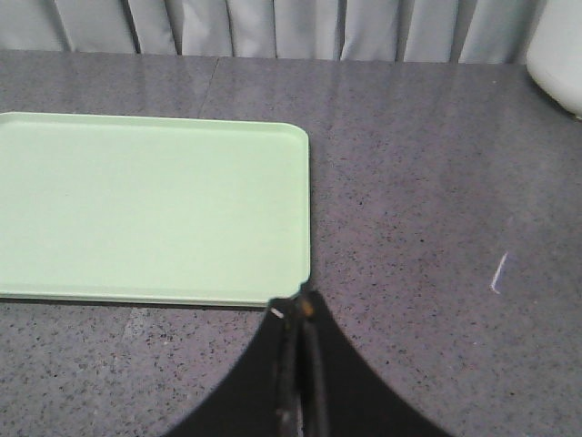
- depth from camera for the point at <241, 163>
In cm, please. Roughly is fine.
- 47 cm.
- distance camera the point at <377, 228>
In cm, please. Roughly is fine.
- 41 cm.
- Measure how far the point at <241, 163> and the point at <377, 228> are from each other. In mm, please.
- 161 mm.
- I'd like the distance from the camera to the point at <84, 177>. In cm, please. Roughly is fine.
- 45 cm.
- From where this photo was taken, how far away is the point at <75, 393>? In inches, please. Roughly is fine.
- 11 in.
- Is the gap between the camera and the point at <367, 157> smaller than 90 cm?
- Yes.
